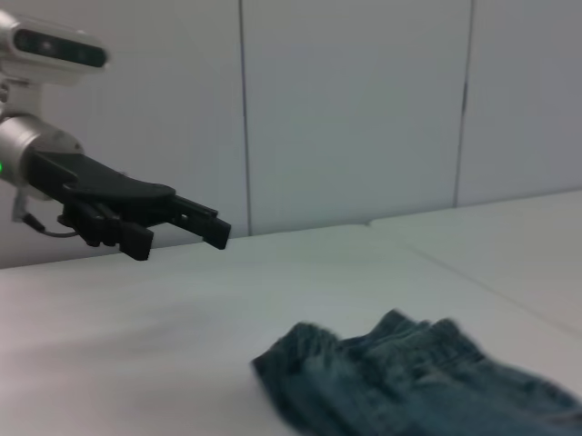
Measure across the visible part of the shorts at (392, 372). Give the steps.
True span ~ 22.0 cm
Edges: (256, 372), (529, 372)
Span in pixels = 529 - 256 = 273 px
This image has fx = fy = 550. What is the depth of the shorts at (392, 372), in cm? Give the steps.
Distance = focal length * true span / span in pixels = 550 * 22.0 / 273 = 44.3 cm
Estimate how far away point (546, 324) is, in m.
0.546
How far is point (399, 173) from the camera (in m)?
0.907
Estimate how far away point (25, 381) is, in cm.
46.9
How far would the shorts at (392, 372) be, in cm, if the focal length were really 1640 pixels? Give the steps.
Distance = focal length * true span / span in pixels = 1640 * 22.0 / 273 = 132.2 cm
